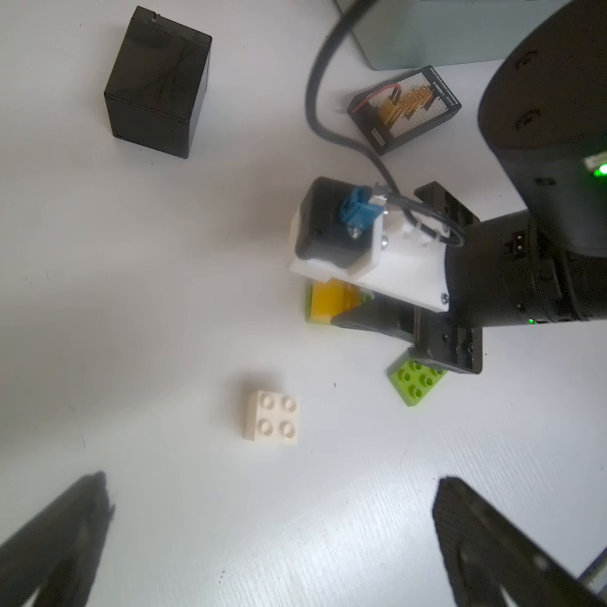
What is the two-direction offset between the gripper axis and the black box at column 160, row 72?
left: 9.3 centimeters / up: 11.9 centimeters
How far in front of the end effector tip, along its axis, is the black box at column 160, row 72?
27.1 centimeters
